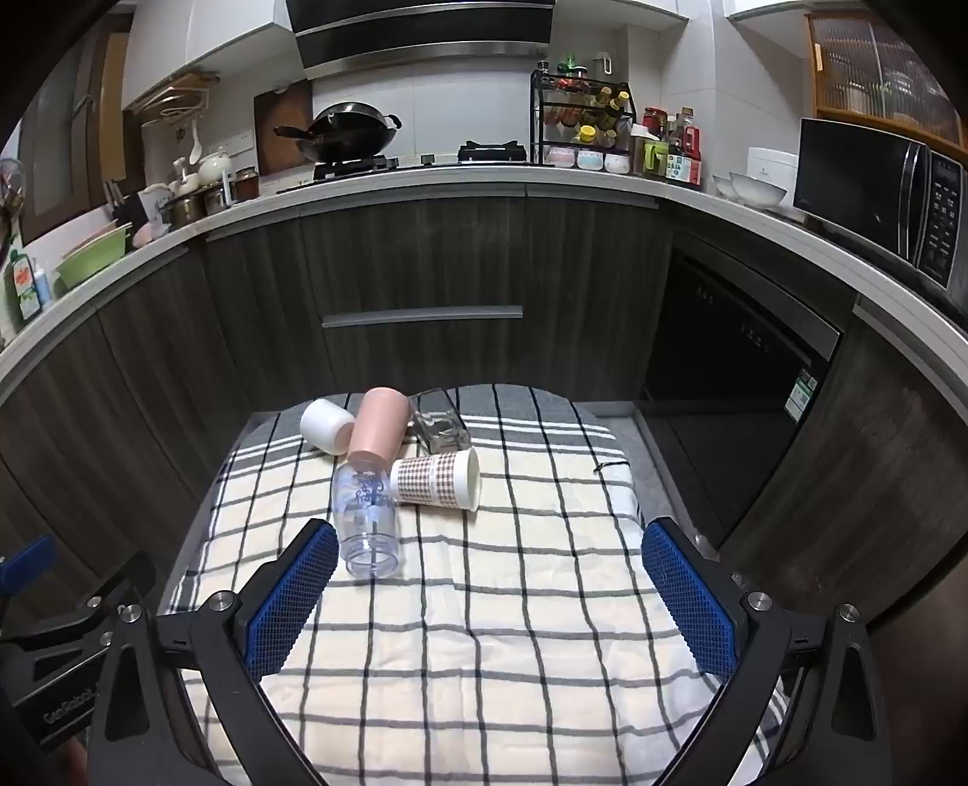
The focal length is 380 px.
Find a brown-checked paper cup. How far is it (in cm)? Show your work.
Position in the image: (441, 479)
Opposite edges: (435, 454), (435, 505)
Apparent size = 505 − 454 = 51 px
Real size ≈ 5.8 cm
Distance = focal length × real size ÷ apparent size = 380 × 5.8 ÷ 51 = 43.2 cm
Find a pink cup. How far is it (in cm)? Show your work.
Position in the image: (381, 418)
Opposite edges: (355, 421), (404, 435)
Apparent size = √((404 − 355)² + (435 − 421)²) = 51 px
Real size ≈ 6.7 cm
Distance = focal length × real size ÷ apparent size = 380 × 6.7 ÷ 51 = 49.9 cm
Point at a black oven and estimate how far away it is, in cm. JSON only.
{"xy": [741, 356], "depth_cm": 62.9}
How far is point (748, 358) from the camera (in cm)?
60.7
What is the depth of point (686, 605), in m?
0.078
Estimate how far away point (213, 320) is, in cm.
92.5
